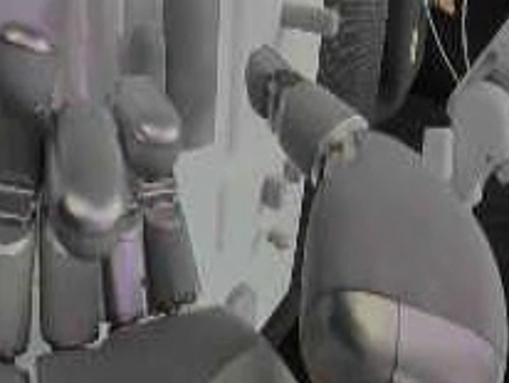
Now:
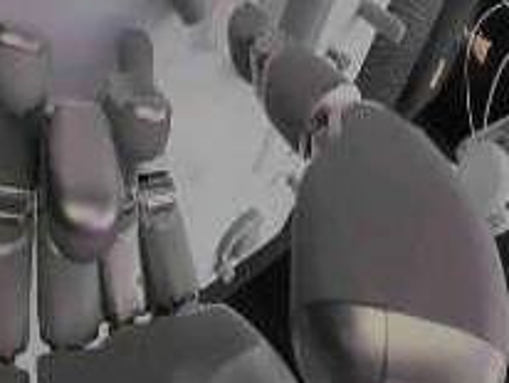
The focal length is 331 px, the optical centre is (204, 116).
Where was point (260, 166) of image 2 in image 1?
[225, 243]
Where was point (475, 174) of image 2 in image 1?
[474, 124]
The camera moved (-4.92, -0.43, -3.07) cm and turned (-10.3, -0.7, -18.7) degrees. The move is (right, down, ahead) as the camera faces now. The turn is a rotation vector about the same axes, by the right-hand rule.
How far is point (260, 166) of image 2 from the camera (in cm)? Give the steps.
Same point in image 1: (225, 243)
Lens distortion: too large to triangulate
Estimated depth ~ 30.1 cm
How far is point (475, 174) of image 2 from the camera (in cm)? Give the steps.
Same point in image 1: (474, 124)
Lens distortion: too large to triangulate
Estimated depth ~ 32.1 cm
